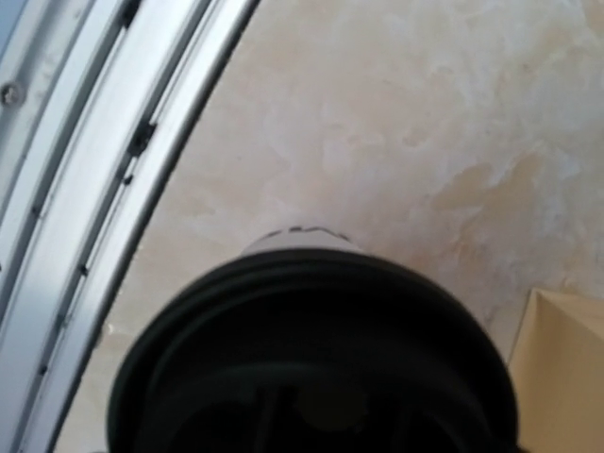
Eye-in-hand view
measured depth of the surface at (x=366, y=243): 19.8 centimeters
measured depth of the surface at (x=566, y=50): 18.1 centimeters
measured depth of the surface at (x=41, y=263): 20.2 centimeters
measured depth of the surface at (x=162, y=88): 18.8 centimeters
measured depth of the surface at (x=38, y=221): 19.8 centimeters
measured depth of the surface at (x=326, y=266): 8.3 centimeters
